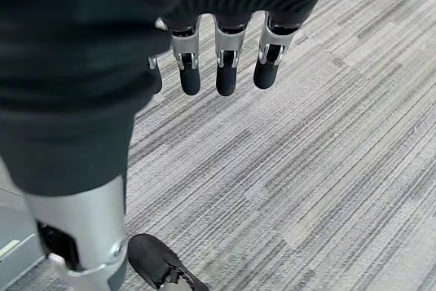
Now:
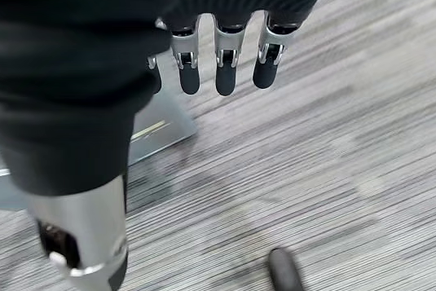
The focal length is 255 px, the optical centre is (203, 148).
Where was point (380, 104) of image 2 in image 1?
[279, 135]
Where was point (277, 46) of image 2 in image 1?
on the gripper
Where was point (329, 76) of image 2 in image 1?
[224, 114]
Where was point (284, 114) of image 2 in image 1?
[189, 167]
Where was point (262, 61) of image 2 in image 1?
on the gripper
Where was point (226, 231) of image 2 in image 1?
out of view
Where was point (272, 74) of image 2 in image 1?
on the gripper
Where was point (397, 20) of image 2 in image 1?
hidden
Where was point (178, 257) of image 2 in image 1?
out of view
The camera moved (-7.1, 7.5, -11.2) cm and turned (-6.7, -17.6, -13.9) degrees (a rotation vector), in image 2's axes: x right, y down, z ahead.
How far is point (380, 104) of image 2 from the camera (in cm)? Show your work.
Same point in image 1: (279, 135)
Lens distortion: small
With the camera's turn undone = (279, 135) rotated by (6.7, 17.6, 13.9) degrees = (382, 133)
Parallax in y = 133 - 104 = 29 px
Pixels from centre = 133 - 148 = -15 px
Depth = (focal length · move down - pixels from centre · move ahead) / parallax = (255 · 7.5 - (-15) · (-11.2)) / 29 = (1912.5 - 168) / 29 = 1744.5 / 29 = 60.2 cm
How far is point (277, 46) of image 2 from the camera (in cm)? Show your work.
Same point in image 1: it moves with the camera, so can't triangulate
Depth ≈ 13.7 cm
